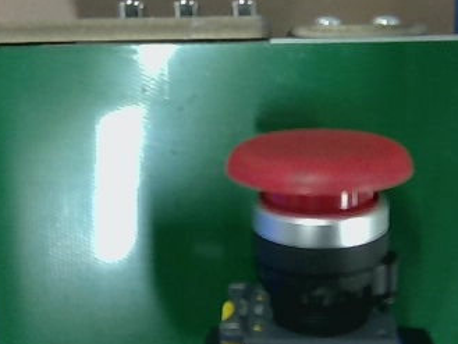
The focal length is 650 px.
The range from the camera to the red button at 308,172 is 13 cm.
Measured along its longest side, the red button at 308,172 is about 4 cm.
